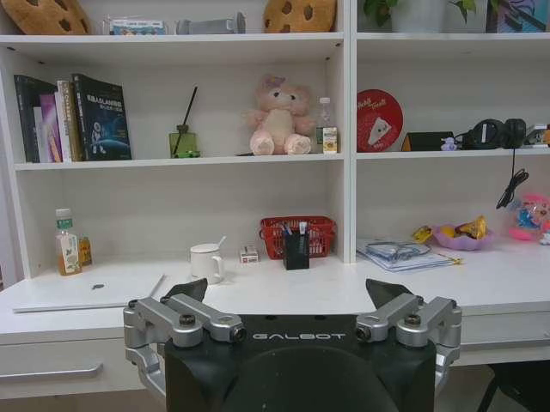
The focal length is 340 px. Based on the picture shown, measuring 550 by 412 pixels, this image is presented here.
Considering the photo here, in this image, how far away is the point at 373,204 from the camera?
1284mm

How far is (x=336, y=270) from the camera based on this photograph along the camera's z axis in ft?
3.270

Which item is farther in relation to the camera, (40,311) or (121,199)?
(121,199)

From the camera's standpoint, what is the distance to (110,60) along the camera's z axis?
3.532 feet

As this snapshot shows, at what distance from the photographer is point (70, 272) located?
102.0 cm

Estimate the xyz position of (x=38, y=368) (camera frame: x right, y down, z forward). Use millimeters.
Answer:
(-482, 334, 693)

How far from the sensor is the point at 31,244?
1011 millimetres

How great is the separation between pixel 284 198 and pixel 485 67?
2.913 feet

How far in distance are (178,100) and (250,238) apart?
1.830 feet

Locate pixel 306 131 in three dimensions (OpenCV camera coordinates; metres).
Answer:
(0.120, -0.256, 1.122)

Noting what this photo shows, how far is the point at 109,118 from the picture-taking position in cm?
109.6

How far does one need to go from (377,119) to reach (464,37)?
33.4 cm

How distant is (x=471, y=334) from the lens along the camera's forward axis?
76.9cm

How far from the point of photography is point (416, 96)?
1.230 metres

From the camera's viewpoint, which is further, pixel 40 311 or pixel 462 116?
pixel 462 116

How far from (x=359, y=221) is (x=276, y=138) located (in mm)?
474

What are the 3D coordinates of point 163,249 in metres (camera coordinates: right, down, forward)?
(-0.398, 0.153, 1.252)

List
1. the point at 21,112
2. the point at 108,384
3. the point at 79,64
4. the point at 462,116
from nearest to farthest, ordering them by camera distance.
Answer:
the point at 108,384 < the point at 21,112 < the point at 79,64 < the point at 462,116

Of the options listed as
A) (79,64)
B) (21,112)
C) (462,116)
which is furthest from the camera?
(462,116)

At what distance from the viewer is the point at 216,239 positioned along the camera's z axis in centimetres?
125.8

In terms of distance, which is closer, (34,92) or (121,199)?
(34,92)

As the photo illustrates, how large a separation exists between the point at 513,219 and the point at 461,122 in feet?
1.426

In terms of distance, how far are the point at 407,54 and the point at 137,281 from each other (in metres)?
1.108
